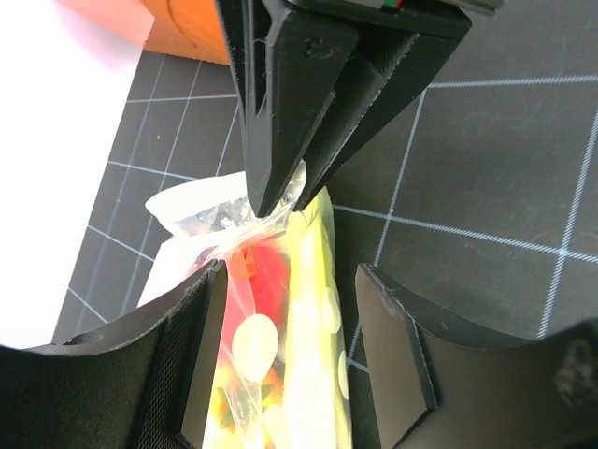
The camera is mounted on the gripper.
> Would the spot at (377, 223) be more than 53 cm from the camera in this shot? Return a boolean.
false
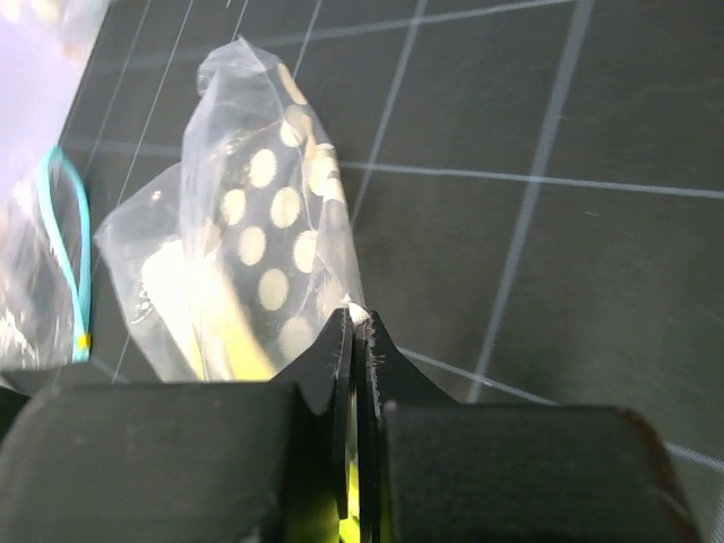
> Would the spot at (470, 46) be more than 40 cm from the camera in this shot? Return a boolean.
false
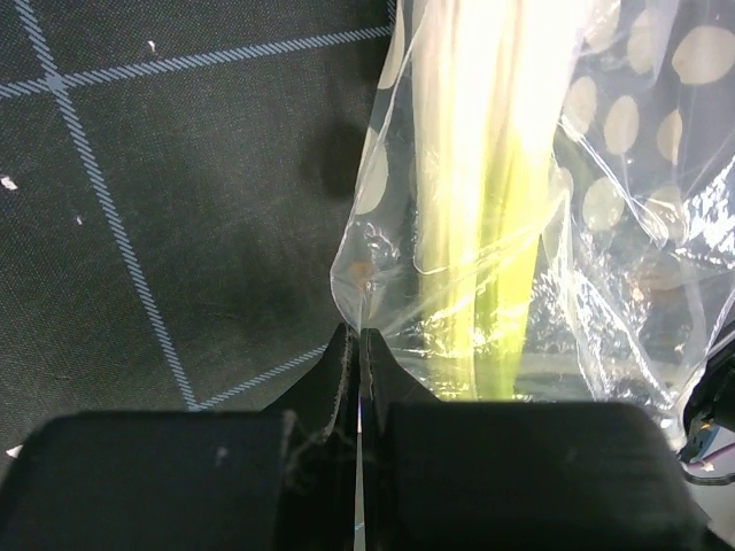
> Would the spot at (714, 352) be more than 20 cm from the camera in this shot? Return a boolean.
true
